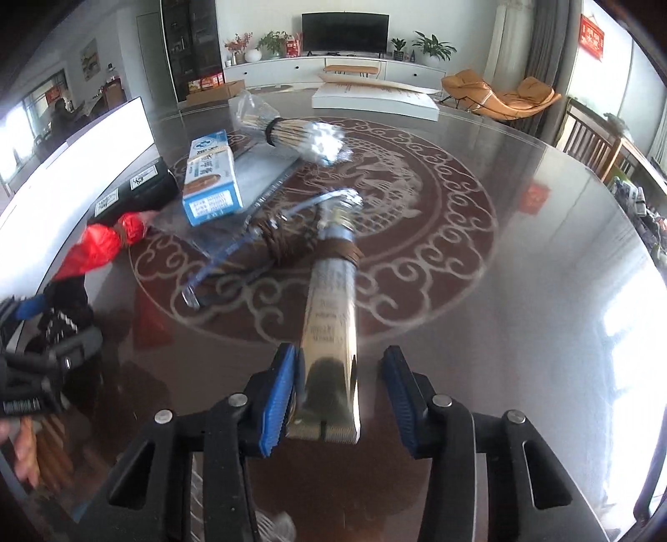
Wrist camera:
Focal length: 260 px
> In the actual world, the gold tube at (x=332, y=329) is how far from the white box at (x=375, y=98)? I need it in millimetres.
Roughly 385 mm
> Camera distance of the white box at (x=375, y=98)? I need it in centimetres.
Roughly 32.3 cm
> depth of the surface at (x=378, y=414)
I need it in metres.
Roughly 0.113 m
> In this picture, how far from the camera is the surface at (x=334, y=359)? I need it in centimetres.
Roughly 10.6 cm
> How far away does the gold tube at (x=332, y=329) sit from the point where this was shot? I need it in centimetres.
Roughly 11.3 cm
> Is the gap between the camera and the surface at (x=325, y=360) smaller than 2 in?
No
